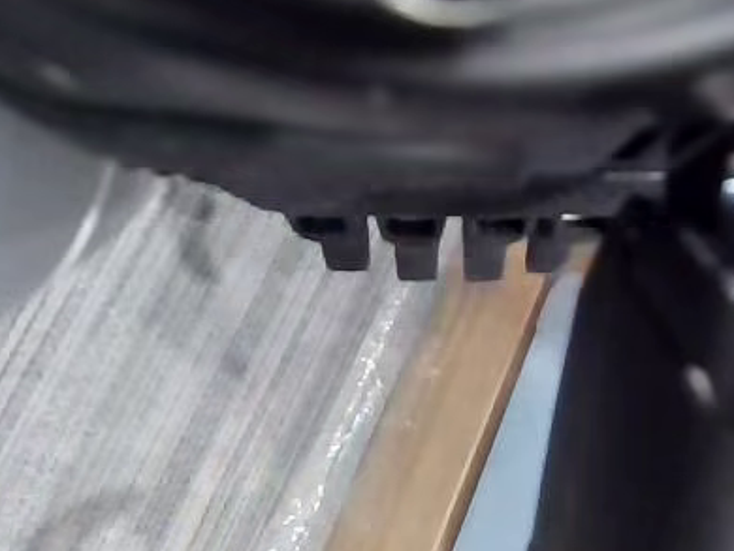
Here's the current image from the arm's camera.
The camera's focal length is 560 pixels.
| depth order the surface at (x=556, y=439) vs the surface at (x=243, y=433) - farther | the surface at (x=243, y=433) |
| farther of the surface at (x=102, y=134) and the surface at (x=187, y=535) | the surface at (x=187, y=535) |
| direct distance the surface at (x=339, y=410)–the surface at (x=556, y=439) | 73.3 cm |
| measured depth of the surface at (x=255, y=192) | 8.8 cm |
